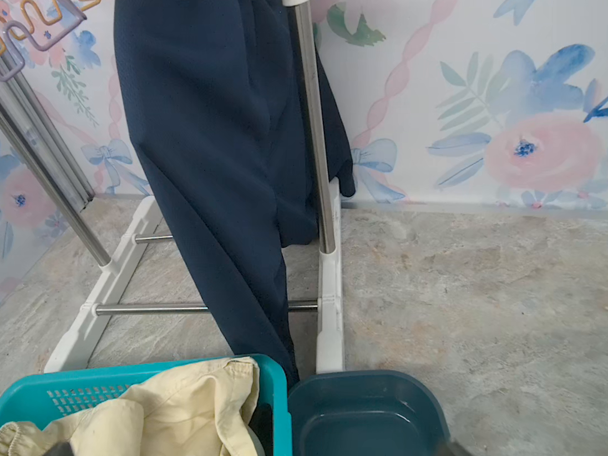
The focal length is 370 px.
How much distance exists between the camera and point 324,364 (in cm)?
44.7

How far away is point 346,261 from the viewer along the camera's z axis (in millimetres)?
620

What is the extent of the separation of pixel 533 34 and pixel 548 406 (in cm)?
42.4

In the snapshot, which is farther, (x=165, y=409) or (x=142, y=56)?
(x=165, y=409)

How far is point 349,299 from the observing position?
1.855 ft

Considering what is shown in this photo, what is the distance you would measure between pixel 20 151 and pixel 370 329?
528 millimetres

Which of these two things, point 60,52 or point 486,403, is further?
point 60,52

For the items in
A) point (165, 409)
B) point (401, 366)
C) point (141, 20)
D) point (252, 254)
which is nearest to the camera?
point (141, 20)

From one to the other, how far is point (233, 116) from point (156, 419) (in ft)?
0.972

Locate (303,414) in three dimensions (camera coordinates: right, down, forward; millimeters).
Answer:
(-3, 205, 427)

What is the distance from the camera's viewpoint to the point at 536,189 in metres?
0.651

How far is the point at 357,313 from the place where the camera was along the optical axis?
1.793 feet

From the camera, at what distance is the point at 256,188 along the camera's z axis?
0.350m

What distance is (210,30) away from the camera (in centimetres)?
25.1

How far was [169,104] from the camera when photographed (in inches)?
8.91

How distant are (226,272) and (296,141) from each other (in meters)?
0.210

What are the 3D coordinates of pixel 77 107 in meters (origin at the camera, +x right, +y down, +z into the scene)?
(-0.490, -0.240, 0.770)

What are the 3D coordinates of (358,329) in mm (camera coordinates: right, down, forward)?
(73, 134, 526)

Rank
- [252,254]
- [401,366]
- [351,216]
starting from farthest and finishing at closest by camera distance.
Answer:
[351,216]
[401,366]
[252,254]

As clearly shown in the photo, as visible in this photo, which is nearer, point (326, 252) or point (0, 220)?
point (326, 252)

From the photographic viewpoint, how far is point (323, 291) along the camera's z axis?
1.728ft

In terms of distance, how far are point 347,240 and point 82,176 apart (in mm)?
698

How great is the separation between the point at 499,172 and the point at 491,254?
0.458ft
